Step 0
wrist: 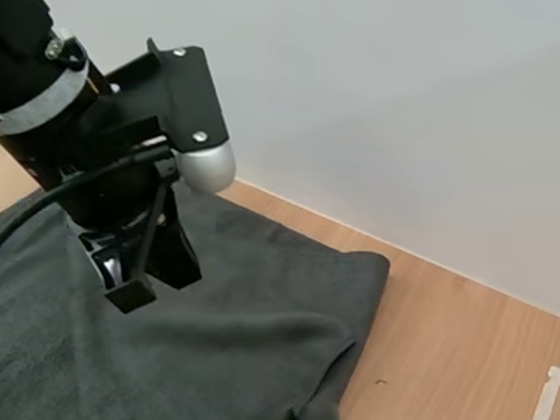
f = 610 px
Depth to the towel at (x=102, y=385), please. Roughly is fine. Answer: 476 millimetres
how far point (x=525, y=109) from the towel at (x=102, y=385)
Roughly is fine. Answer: 380 millimetres
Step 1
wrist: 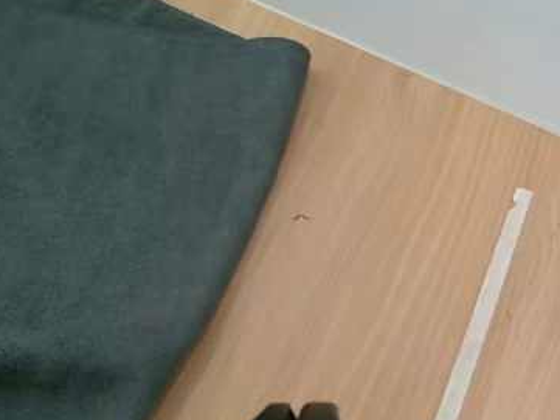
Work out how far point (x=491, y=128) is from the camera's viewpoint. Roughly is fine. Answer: 423 millimetres
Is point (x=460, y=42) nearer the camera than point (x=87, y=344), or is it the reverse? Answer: Point (x=87, y=344)
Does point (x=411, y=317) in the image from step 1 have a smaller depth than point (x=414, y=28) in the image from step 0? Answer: Yes
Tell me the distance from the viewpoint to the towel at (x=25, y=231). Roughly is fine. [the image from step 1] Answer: 370 millimetres
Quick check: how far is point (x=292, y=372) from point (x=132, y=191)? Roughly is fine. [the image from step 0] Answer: 211 millimetres
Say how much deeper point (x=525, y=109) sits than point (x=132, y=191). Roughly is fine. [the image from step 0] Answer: 76 millimetres
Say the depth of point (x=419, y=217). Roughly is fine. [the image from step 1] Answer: 387 millimetres
